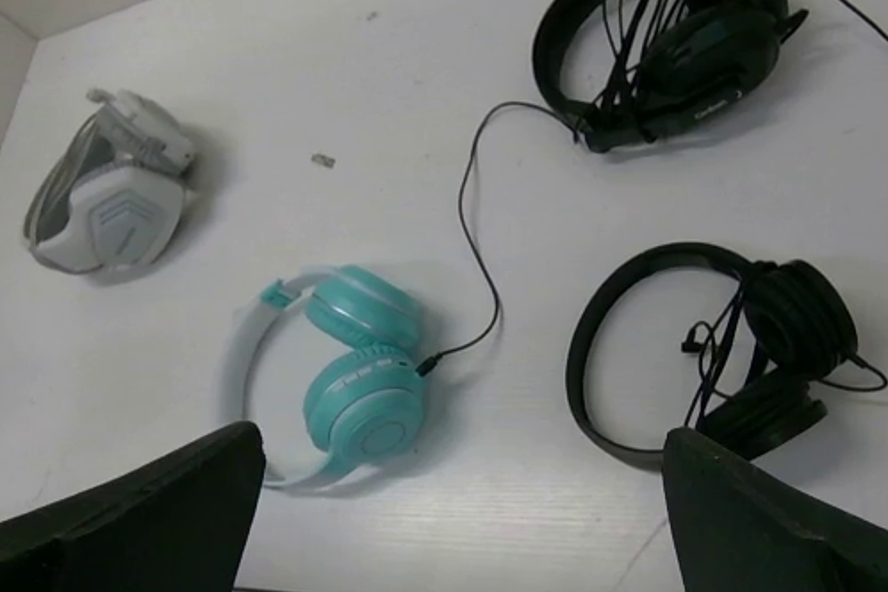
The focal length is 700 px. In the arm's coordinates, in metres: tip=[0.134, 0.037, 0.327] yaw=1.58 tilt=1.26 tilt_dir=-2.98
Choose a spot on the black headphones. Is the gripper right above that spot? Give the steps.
Black headphones: pixel (717, 25)
Spot straight below the gripper: (700, 554)
Error right in the picture ~ 0.054 m
Error up in the picture ~ 0.326 m
Picture right, in the arm's axes = (cos(yaw), sin(yaw)) = (cos(1.58), sin(1.58)) = (-0.009, 1.000)
Picture up, in the arm's axes = (-sin(yaw), cos(yaw)) = (-1.000, -0.009)
Move = error right * picture right + error up * picture up = 0.054 * (-0.009, 1.000) + 0.326 * (-1.000, -0.009) = (-0.326, 0.051) m
Goal = tip + move = (0.134, 0.037) + (-0.326, 0.051) = (-0.192, 0.088) m
Length of the move = sqrt((-0.326)**2 + 0.051**2) = 0.330 m
Lined up (within 0.02 m)? 0.330 >= 0.02, so no
